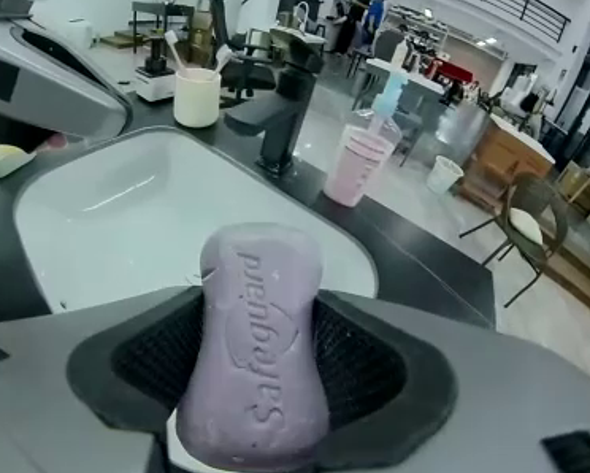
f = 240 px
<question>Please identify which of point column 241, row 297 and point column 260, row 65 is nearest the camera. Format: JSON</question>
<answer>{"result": "point column 241, row 297"}</answer>
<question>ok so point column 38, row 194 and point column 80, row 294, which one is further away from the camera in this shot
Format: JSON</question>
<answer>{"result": "point column 38, row 194"}</answer>
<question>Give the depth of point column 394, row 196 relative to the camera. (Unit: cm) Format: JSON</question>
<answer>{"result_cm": 181.5}</answer>
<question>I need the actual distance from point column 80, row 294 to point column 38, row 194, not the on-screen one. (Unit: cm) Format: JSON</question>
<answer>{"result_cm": 17.1}</answer>
